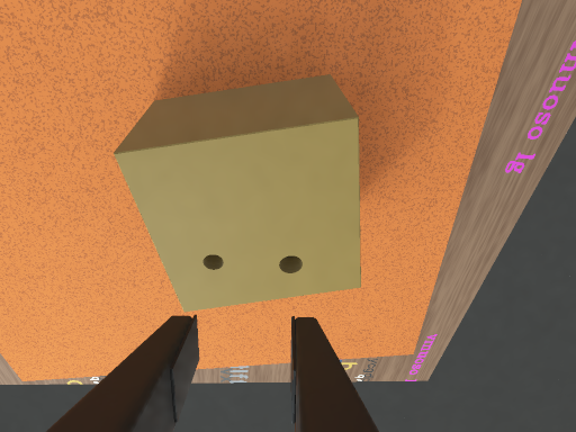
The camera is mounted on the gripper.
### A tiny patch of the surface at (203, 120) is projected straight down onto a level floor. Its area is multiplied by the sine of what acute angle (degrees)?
0°

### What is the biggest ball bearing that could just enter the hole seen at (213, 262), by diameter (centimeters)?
1 centimetre

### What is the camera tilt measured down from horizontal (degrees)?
55°

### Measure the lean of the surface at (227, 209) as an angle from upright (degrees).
90°

